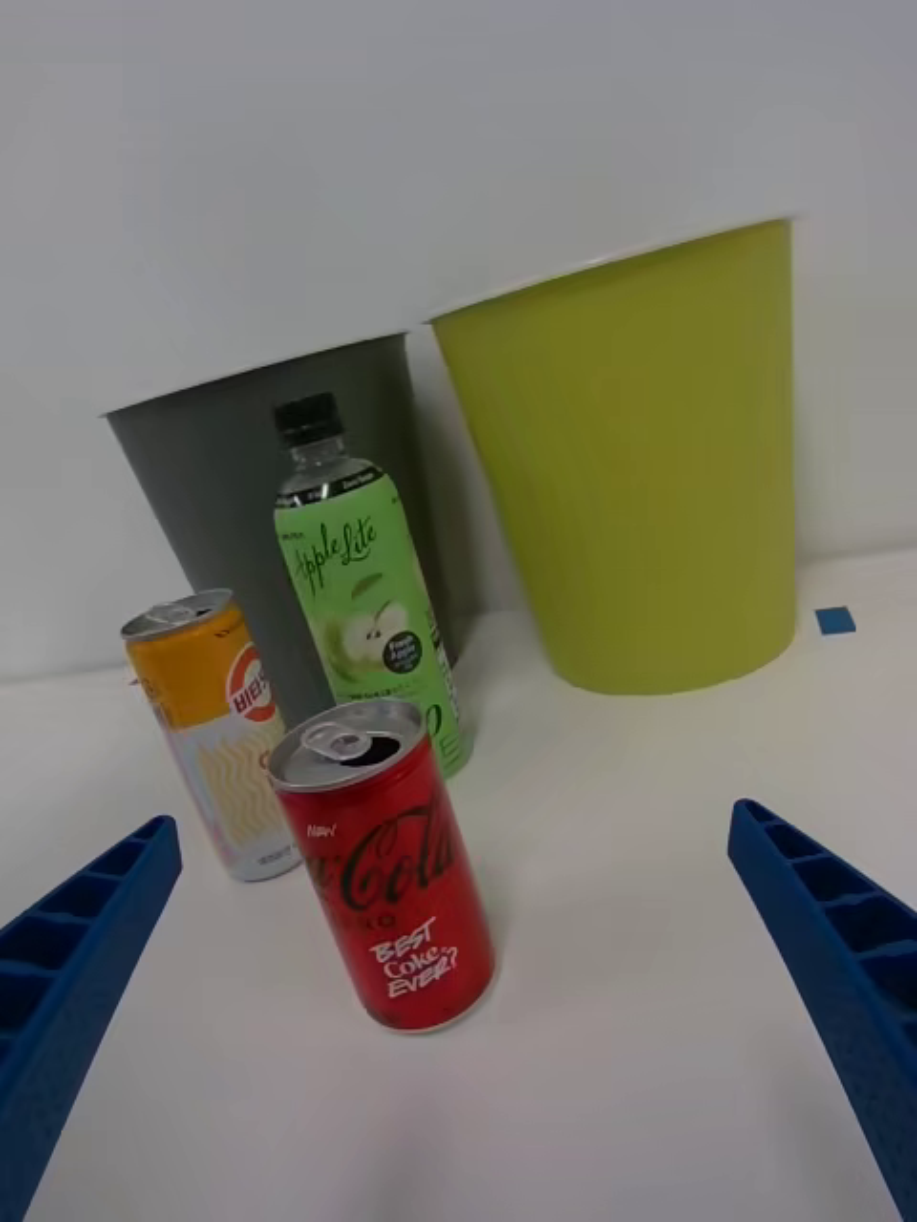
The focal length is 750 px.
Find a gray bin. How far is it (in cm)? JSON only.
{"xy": [201, 478], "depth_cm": 42.1}
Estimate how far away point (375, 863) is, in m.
0.226
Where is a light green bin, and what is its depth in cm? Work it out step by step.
Pixel: (642, 466)
Endpoints: (499, 516), (793, 439)
Span in the image = sqrt((793 - 499)^2 + (516 - 439)^2) = 304 px
True span: about 16.4 cm
Distance from the camera = focal length * true span / span in the image = 750 * 16.4 / 304 = 40.5 cm
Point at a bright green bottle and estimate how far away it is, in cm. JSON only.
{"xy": [365, 590], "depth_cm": 35.7}
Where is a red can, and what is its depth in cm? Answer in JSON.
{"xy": [386, 867], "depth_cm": 22.7}
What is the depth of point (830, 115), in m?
0.431
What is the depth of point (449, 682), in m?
0.402
